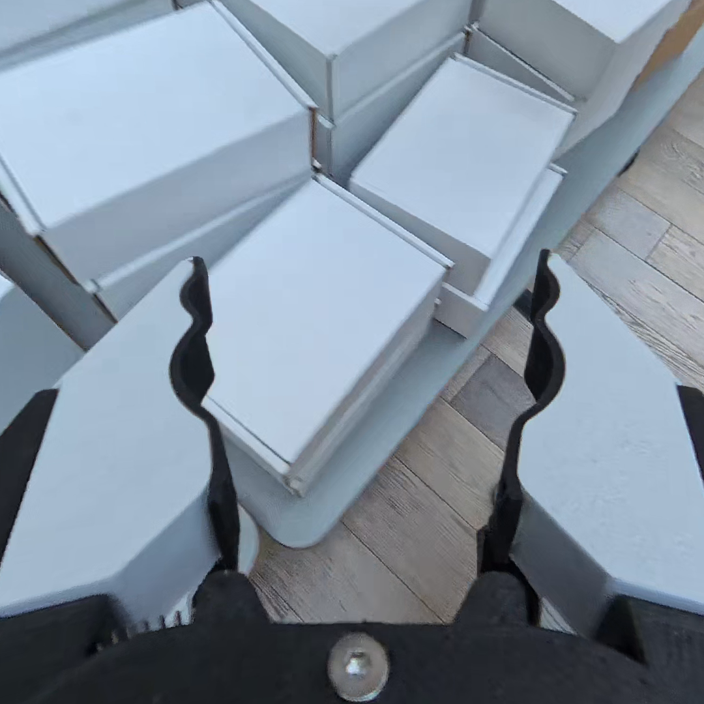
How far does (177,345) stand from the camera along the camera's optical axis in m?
0.100

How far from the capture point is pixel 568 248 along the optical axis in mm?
1329

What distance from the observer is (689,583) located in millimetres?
62

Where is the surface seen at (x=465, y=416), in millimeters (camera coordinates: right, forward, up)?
(251, 1153, -131)

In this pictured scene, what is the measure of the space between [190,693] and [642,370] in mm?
80

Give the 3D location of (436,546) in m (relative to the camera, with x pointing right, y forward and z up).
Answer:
(0.168, 1.057, -0.368)

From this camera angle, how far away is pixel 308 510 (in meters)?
0.361

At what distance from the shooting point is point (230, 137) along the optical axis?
27.1 centimetres

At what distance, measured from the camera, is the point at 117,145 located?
26.2cm

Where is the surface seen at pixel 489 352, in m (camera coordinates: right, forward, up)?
(0.324, 1.212, 0.008)

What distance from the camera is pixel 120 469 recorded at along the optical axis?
0.256 feet

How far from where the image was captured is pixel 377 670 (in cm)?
5.5

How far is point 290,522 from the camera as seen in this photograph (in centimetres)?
35.8

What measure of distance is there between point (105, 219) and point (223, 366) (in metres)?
0.093
